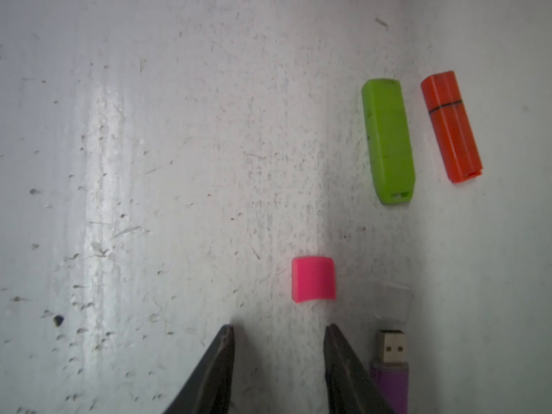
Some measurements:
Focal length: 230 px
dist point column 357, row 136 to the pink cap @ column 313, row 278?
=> about 70 mm
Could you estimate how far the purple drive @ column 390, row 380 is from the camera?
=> about 105 mm
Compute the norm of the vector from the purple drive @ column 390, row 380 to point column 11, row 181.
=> about 172 mm
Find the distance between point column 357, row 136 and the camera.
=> about 118 mm
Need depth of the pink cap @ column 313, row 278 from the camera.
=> about 101 mm
